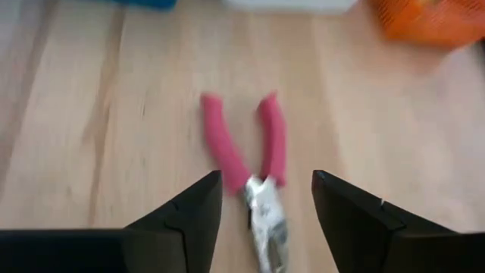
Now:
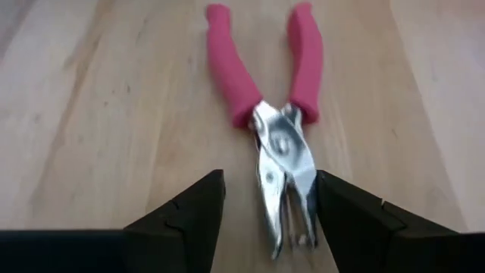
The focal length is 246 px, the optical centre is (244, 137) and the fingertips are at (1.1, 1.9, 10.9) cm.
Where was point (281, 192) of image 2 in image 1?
[267, 239]
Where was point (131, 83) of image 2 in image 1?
[145, 155]
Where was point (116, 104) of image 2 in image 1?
[136, 175]
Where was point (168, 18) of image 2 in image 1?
[166, 95]
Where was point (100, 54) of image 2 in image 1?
[113, 126]
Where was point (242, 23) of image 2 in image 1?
[226, 102]
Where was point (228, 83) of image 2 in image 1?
[223, 162]
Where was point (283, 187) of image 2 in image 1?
[268, 236]
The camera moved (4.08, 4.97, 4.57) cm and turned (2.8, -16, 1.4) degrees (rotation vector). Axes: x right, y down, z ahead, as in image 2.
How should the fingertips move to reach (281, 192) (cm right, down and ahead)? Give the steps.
In image 1: (267, 239)
Lens distortion: small
With the camera's turn undone = (267, 239) rotated by (-2.8, 16, -1.4) degrees = (345, 260)
Disparity in y = 260 - 192 = 68 px
Pixels from centre = 260 - 137 = 123 px
Depth = (focal length · move down - pixels from centre · move ahead) / disparity = (246 · 4.97 - 123 · 4.57) / 68 = (1222.62 - 562.11) / 68 = 660.51 / 68 = 9.7 cm
Right of the camera = (x - centre x) · depth / focal length = (281 - 244) · 9.7 / 246 = 1.5 cm
Down from the camera = (y - centre y) · depth / focal length = (192 - 137) · 9.7 / 246 = 2.2 cm
From the fingertips = (right, down, depth) - fingertips = (1.5, 2.2, 9.7) - (1.1, 1.9, 10.9) = (0.4, 0.3, -1.2) cm
Would closing now pinch that exact spot? yes
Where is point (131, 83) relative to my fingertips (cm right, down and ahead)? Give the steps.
In image 1: (145, 155)
Lens distortion: small
With the camera's turn undone = (145, 155) rotated by (-2.8, 16, -1.4) degrees = (219, 167)
Disparity in x = 219 - 131 = 88 px
Pixels from centre = 219 - 244 = -25 px
Depth = (focal length · move right - pixels from centre · move ahead) / disparity = (246 · 4.08 - (-25) · 4.57) / 88 = (1003.68 - (-114.25)) / 88 = 1117.93 / 88 = 12.7 cm
Right of the camera = (x - centre x) · depth / focal length = (131 - 244) · 12.7 / 246 = -5.8 cm
Down from the camera = (y - centre y) · depth / focal length = (83 - 137) · 12.7 / 246 = -2.8 cm
From the fingertips = (right, down, depth) - fingertips = (-5.8, -2.8, 12.7) - (1.1, 1.9, 10.9) = (-6.9, -4.7, 1.8) cm
Would closing now pinch that exact spot? no
